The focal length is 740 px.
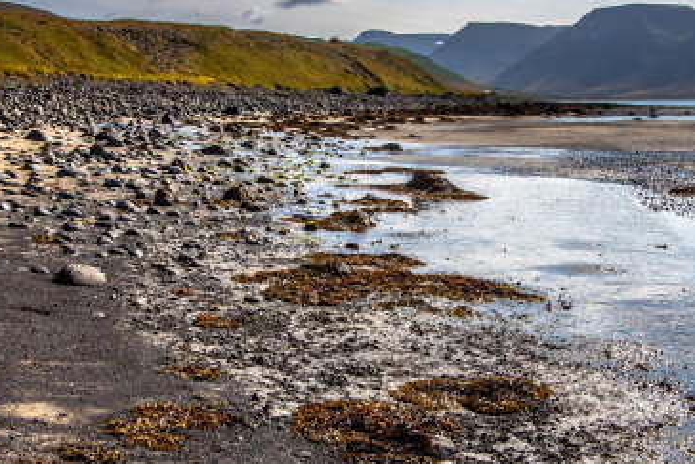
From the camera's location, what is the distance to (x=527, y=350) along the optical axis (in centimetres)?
1043

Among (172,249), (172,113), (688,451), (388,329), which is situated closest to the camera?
(688,451)

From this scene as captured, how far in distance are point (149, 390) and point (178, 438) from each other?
1.32m

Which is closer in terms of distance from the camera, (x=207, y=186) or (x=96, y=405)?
(x=96, y=405)

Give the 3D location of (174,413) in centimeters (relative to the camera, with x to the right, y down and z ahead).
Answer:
(-181, 191, 785)

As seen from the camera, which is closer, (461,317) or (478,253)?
(461,317)

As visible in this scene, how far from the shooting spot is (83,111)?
50.1 meters

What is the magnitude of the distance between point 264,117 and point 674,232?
52.5 meters

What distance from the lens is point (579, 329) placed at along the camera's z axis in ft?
37.4

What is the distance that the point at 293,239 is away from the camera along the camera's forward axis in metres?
17.8

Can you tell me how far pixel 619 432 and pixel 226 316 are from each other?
6.09 metres

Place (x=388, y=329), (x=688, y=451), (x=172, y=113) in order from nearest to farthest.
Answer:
(x=688, y=451)
(x=388, y=329)
(x=172, y=113)

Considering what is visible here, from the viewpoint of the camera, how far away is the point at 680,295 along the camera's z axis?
13340 millimetres

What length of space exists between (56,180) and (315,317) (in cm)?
1458

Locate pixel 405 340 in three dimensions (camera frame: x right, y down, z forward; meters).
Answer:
(0.86, 1.60, 10.79)

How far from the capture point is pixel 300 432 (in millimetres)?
7631

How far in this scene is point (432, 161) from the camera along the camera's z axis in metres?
40.0

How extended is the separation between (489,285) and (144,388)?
7.29 meters

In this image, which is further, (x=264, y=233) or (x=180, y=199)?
(x=180, y=199)

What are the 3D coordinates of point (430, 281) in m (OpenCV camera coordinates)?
(1.59, 0.95, 14.03)

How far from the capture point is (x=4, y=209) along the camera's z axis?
1796 cm

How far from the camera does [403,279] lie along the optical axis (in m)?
14.1

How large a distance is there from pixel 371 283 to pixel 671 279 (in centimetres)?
609
